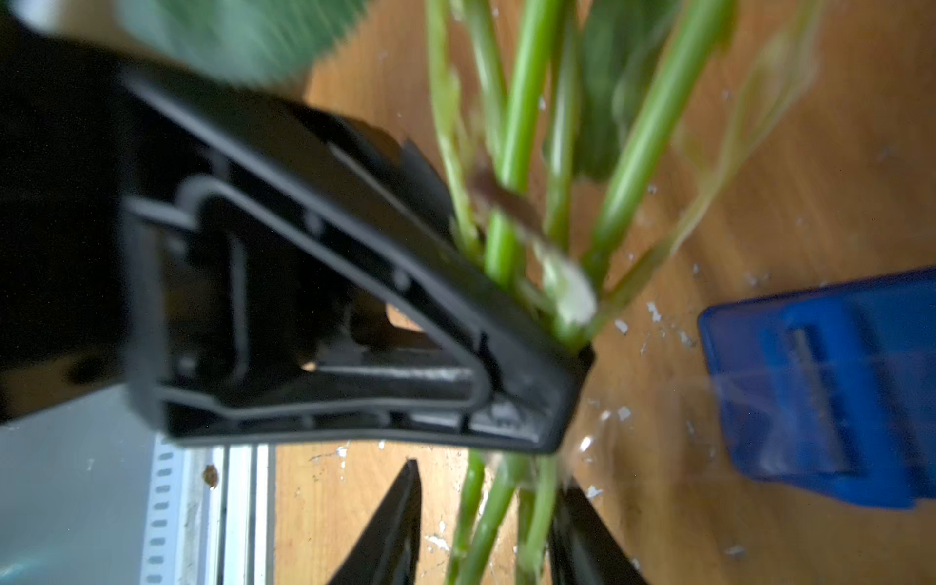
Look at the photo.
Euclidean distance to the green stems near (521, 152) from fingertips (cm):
8.3
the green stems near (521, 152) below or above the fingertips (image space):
above
